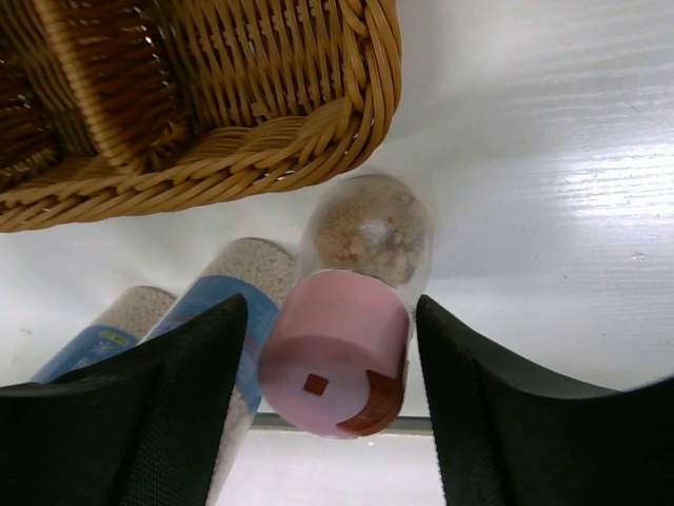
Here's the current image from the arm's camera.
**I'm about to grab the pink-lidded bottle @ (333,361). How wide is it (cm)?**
4.1 centimeters

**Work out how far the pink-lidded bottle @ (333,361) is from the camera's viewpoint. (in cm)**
11.6 centimeters

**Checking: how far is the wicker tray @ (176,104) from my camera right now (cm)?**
18.1 centimeters

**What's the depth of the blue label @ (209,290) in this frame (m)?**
0.189 meters

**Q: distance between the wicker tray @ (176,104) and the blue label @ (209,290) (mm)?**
84 millimeters

